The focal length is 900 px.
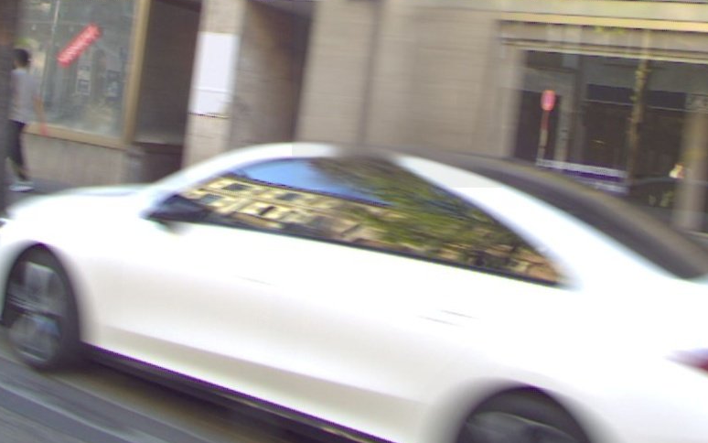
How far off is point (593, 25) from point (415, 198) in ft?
18.1

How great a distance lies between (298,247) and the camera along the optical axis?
13.7 feet

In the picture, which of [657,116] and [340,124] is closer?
[340,124]

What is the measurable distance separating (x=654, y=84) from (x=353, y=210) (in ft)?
47.9

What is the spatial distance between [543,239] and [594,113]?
45.8 feet

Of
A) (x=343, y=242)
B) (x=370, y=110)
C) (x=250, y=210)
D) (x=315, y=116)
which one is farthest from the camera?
(x=315, y=116)

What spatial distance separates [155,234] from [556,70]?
1243 cm

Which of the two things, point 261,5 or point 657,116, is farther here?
point 657,116

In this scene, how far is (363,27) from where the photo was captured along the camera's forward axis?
10050 mm

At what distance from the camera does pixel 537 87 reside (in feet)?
49.1

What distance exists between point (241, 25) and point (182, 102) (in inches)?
86.6

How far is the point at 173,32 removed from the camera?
12.3 meters

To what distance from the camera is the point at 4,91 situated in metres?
6.99

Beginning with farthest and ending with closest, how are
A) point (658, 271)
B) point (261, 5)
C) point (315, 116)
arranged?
point (315, 116), point (261, 5), point (658, 271)

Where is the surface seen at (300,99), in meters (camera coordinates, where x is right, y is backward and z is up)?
(-0.74, -12.28, 1.62)

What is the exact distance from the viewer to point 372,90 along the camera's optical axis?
393 inches

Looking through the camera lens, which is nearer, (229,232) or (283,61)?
(229,232)

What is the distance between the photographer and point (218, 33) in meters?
11.1

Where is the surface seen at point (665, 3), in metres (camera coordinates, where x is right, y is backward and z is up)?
(2.93, -8.48, 1.98)

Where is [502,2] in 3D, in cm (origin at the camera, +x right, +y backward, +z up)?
(154, -927, 219)

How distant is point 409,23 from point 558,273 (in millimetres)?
7121

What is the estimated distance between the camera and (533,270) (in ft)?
12.2

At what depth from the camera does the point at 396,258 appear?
12.8 feet
